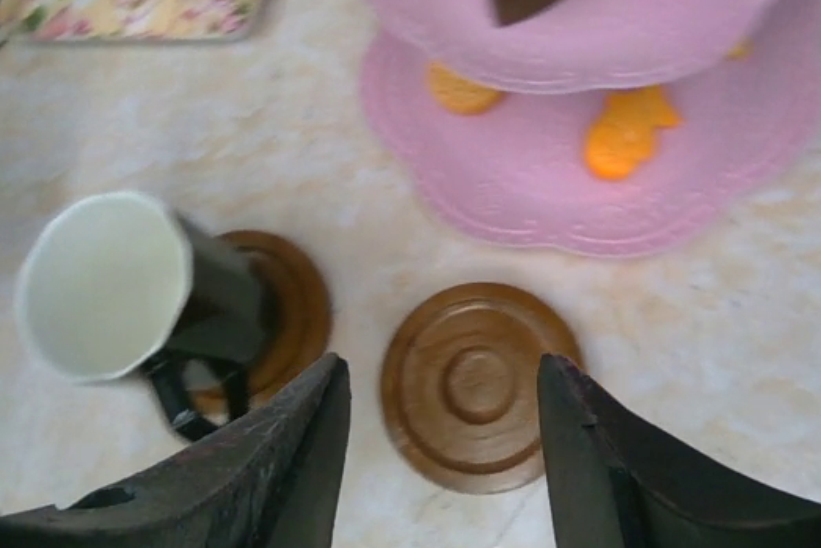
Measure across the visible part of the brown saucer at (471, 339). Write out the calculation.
Physical size ≈ 10.7 cm
Edges: (440, 483), (507, 286)
Apparent size = √((507 − 440)² + (483 − 286)²) = 208 px
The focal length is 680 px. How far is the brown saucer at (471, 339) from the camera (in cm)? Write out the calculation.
Depth = focal length × physical size ÷ apparent size = 680 × 10.7 ÷ 208 = 35.0 cm
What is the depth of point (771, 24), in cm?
36.6
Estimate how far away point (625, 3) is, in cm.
28.2
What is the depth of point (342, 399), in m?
0.142
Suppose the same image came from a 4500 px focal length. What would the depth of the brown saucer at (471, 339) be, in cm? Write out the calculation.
Depth = focal length × physical size ÷ apparent size = 4500 × 10.7 ÷ 208 = 231.5 cm
